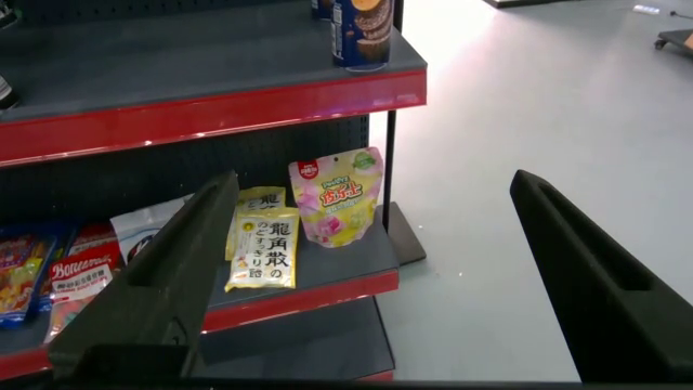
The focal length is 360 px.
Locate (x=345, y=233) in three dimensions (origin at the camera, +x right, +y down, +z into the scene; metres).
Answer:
(0.000, 0.077, 0.734)

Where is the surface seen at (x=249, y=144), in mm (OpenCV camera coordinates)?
(-218, -118, 801)

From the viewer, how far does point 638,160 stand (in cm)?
177.1

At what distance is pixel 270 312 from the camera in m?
0.679

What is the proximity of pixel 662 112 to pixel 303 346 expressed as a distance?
2.391m

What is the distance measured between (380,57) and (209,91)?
186 millimetres

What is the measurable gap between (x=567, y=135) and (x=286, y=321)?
1.753 metres

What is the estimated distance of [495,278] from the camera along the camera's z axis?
1311 mm

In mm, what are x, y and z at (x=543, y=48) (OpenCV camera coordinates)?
(1428, -1077, 2545)

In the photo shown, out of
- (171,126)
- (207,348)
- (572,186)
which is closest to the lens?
(171,126)

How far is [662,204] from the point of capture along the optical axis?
1.568m

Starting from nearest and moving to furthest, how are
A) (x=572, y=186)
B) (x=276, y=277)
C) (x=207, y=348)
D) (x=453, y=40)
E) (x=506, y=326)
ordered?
(x=276, y=277), (x=207, y=348), (x=506, y=326), (x=572, y=186), (x=453, y=40)

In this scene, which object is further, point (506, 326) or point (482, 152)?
point (482, 152)

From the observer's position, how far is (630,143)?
1.855 metres

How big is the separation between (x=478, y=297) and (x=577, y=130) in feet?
4.145

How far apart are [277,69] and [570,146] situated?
1909 millimetres

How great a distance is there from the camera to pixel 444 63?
2395mm

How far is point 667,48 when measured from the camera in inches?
100.07

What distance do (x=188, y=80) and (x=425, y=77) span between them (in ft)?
0.869

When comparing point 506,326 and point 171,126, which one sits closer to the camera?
point 171,126

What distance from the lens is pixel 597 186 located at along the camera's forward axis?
5.386ft

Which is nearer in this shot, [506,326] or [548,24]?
[506,326]

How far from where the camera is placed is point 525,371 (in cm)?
109.9
